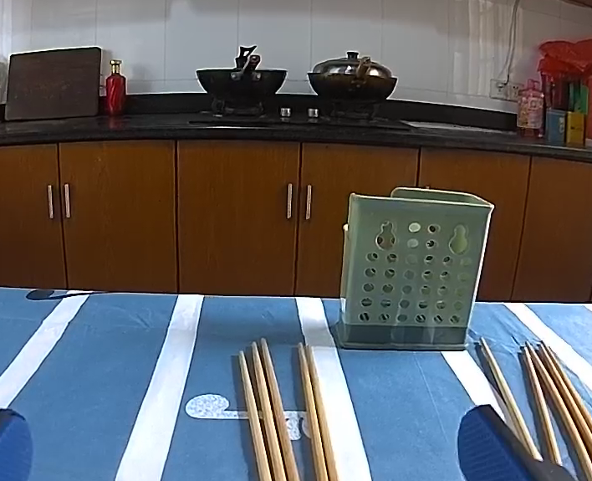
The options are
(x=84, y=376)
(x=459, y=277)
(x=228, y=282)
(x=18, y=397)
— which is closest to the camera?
(x=18, y=397)

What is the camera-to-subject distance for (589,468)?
0.950ft

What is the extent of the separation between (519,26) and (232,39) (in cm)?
126.8

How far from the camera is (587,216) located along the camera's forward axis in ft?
5.45

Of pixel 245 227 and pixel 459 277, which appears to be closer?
pixel 459 277

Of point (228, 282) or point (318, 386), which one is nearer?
point (318, 386)

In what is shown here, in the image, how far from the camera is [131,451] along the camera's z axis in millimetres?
302

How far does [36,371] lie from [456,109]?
2.05 m

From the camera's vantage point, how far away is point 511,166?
62.79 inches

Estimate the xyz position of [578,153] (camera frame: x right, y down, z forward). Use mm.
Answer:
(1001, -316, 1607)

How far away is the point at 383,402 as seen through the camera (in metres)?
0.38

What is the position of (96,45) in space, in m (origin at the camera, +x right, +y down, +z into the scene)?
(-0.802, -0.816, 1.899)

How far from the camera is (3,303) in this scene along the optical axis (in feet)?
1.66

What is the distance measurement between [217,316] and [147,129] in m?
1.10

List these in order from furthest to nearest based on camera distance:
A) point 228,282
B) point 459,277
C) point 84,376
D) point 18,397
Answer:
point 228,282 → point 459,277 → point 84,376 → point 18,397

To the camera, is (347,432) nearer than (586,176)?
Yes

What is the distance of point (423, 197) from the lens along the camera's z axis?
19.68 inches

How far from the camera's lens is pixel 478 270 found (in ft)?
1.49

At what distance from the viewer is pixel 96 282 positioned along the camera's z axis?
157.8 centimetres

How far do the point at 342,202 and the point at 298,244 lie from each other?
19.2cm

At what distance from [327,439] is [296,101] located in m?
1.74

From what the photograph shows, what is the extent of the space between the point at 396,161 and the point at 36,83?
1445 mm

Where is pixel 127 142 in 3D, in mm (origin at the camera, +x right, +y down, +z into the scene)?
(-500, -299, 1469)
